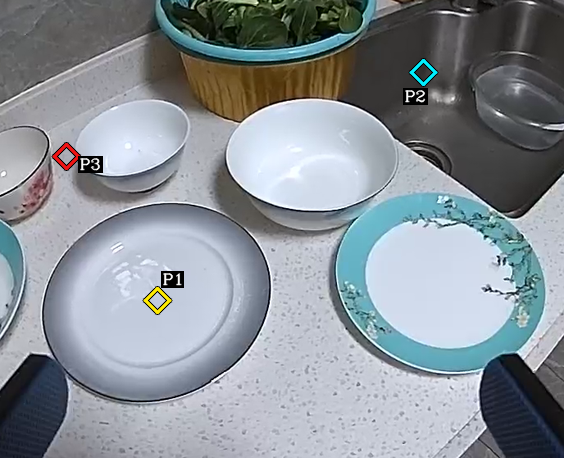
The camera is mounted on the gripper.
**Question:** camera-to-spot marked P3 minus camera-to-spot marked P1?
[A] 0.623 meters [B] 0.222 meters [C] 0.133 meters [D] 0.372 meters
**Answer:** [C] 0.133 meters

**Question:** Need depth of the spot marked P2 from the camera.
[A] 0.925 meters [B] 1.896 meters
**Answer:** [A] 0.925 meters

